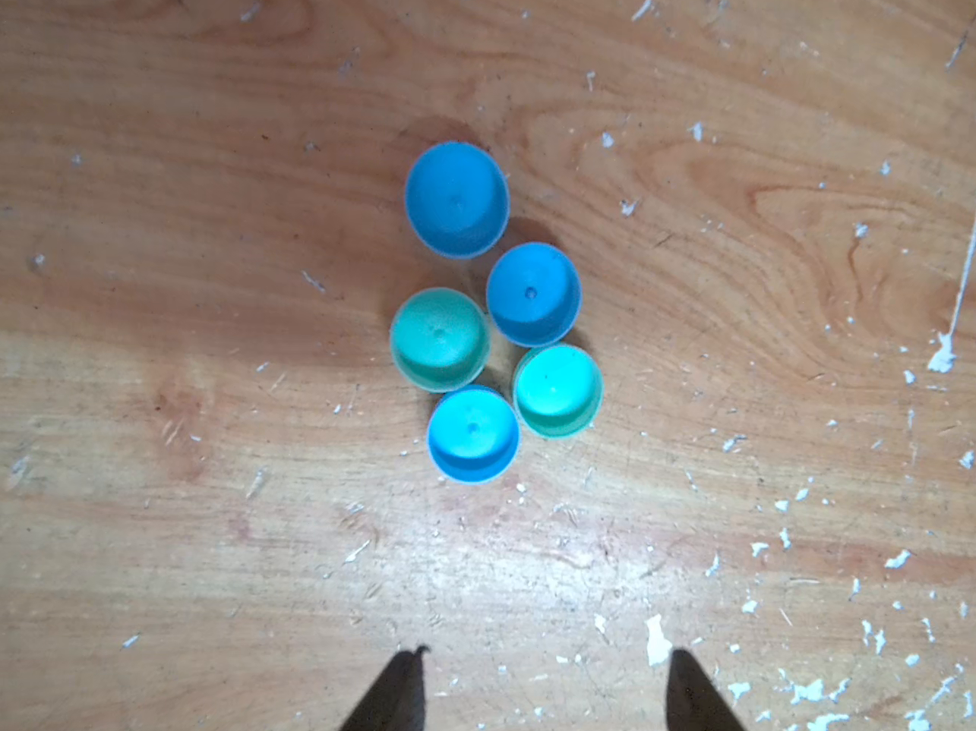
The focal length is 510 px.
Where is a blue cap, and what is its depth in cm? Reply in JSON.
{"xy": [457, 194], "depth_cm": 13.2}
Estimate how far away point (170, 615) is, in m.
0.15
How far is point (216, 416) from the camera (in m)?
0.14
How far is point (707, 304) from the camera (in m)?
0.16
